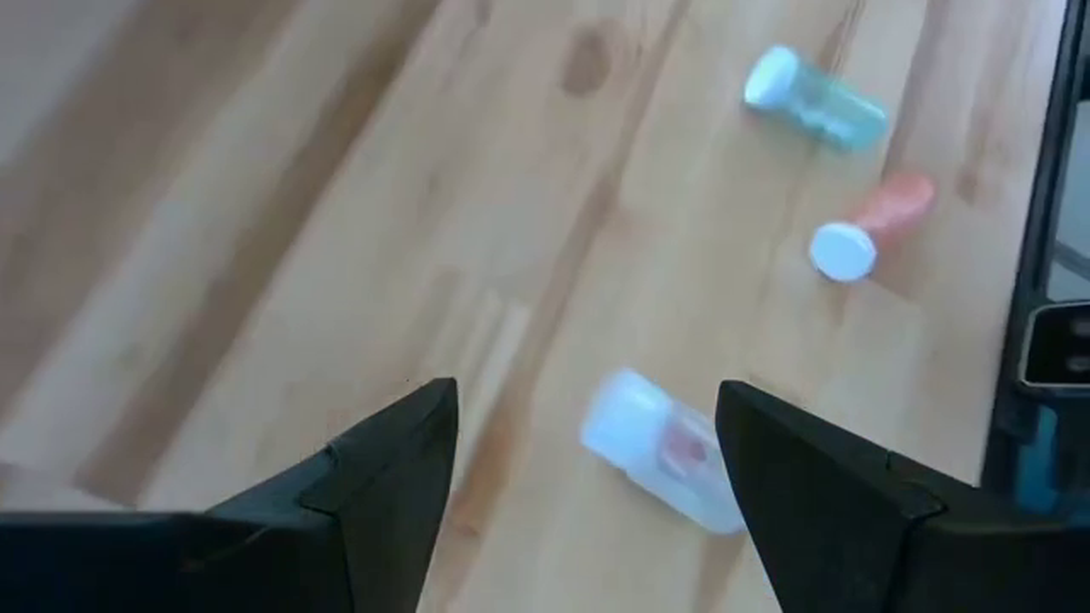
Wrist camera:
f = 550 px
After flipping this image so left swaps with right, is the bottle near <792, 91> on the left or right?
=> left
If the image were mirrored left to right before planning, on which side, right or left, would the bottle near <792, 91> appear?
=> left
